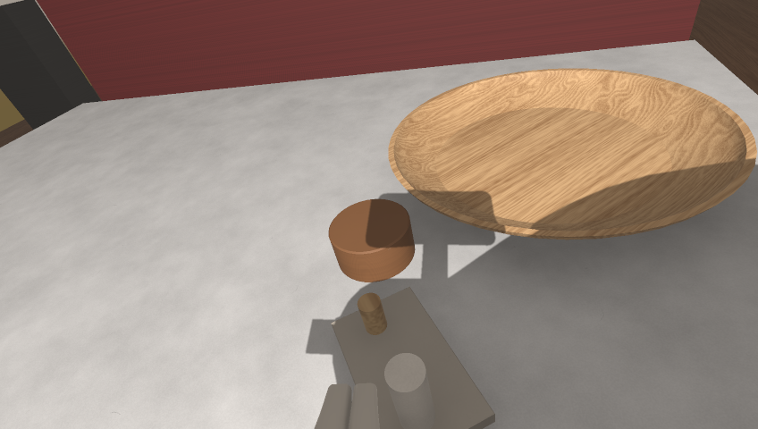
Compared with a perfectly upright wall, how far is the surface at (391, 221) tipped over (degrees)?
90 degrees
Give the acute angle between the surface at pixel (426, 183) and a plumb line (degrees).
61 degrees
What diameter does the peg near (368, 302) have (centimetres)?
1.3 centimetres
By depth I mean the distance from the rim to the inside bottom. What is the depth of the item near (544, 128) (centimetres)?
2.4 centimetres
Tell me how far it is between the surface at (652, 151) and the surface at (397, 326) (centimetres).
24.4 centimetres
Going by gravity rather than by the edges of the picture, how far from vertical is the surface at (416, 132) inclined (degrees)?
54 degrees
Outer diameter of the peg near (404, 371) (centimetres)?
1.7 centimetres
